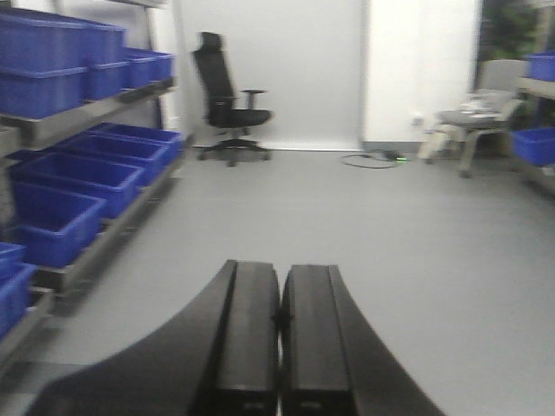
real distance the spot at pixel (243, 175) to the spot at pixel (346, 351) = 3.38 meters.
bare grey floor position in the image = (424, 244)
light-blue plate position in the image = Can't see any light-blue plate.
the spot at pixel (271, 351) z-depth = 0.09 meters.
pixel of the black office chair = (229, 105)
